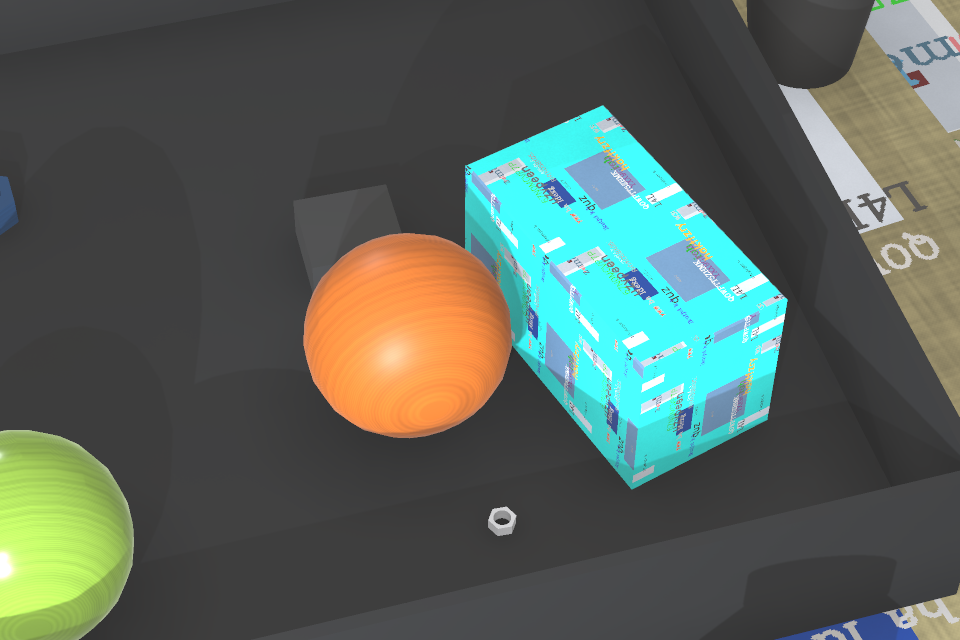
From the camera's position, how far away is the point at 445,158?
1017 mm

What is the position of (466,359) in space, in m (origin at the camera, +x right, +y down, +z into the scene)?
(-0.005, 0.015, 0.865)

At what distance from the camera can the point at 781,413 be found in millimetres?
925

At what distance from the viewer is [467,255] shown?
0.885 metres

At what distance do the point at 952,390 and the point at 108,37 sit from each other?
42.0cm

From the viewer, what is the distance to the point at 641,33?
1.072m

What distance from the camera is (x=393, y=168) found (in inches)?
39.87

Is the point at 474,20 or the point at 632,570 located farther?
the point at 474,20

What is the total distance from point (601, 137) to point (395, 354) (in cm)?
13.4

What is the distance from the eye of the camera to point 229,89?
3.427 ft

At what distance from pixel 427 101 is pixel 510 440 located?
19.7 cm

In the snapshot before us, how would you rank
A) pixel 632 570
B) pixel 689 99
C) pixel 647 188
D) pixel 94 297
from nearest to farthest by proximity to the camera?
pixel 632 570
pixel 647 188
pixel 94 297
pixel 689 99

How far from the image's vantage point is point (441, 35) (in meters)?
1.070

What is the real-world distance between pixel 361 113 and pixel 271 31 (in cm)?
7.0

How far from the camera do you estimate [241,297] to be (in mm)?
962

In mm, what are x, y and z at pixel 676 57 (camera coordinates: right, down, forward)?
(91, -121, 1056)

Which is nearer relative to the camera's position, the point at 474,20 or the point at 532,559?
the point at 532,559
